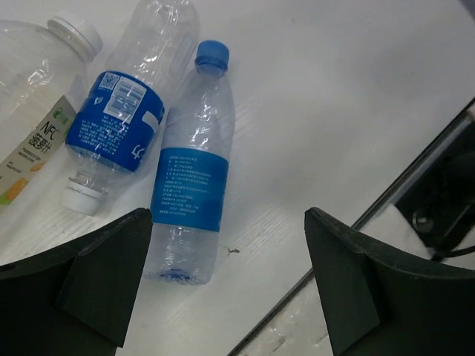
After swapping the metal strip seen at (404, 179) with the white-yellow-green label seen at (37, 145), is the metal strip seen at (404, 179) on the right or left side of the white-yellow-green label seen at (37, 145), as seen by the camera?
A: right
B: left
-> B
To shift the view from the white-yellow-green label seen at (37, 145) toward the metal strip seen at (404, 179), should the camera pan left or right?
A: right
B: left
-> A
